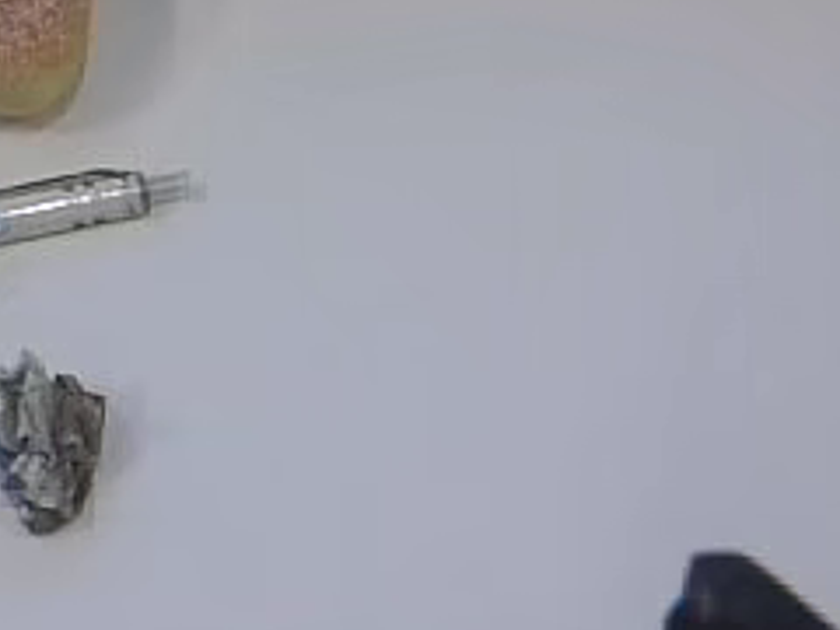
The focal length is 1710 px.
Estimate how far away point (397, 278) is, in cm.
40.7
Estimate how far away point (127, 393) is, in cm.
38.8
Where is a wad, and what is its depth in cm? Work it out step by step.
Location: (33, 439)
Edge pixels: (8, 367), (87, 507)
Size in pixels = √((87 - 8)² + (507 - 367)²) = 161 px
Actual size ≈ 3.4 cm
Distance from the camera = focal length · actual size / size in pixels = 1710 · 3.4 / 161 = 36.1 cm
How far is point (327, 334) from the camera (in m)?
0.40
